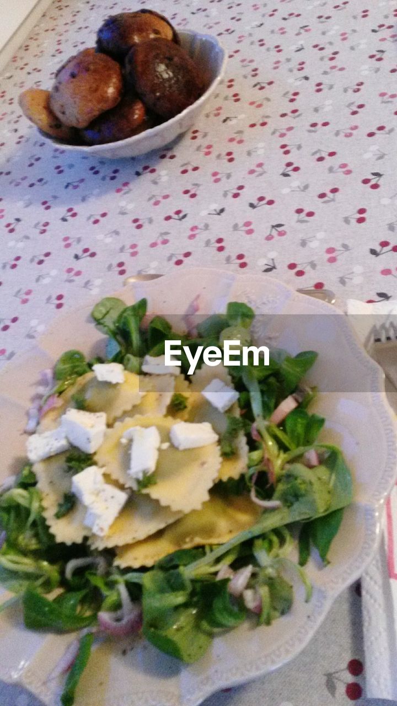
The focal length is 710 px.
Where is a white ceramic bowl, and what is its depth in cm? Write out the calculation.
Position in the image: (181, 121)
Opposite edges: (108, 158), (225, 51)
Size in pixels = √((225 - 108)² + (158 - 51)²) = 159 px
Real size ≈ 12.6 cm
Distance from the camera = focal length · real size / size in pixels = 710 · 12.6 / 159 = 56.3 cm
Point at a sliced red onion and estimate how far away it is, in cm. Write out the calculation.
Position in the image: (121, 616)
Opposite edges: (111, 635), (131, 600)
Size in pixels = √((131 - 111)² + (635 - 600)²) = 40 px
Real size ≈ 1.9 cm
Distance from the camera = focal length · real size / size in pixels = 710 · 1.9 / 40 = 33.7 cm
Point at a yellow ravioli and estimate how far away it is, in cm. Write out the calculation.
Position in the image: (193, 531)
Opposite edges: (116, 562), (257, 506)
Size in pixels = √((257 - 116)² + (562 - 506)²) = 152 px
Real size ≈ 7.7 cm
Distance from the camera = focal length · real size / size in pixels = 710 · 7.7 / 152 = 36.0 cm
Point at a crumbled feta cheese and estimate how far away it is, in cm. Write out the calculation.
Position in the image: (97, 499)
Opposite edges: (85, 468), (108, 529)
Size in pixels = √((108 - 85)² + (529 - 468)²) = 65 px
Real size ≈ 3.4 cm
Distance from the camera = focal length · real size / size in pixels = 710 · 3.4 / 65 = 37.1 cm
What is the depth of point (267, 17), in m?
0.701
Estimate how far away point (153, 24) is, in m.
0.573
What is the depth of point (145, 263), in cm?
52.8
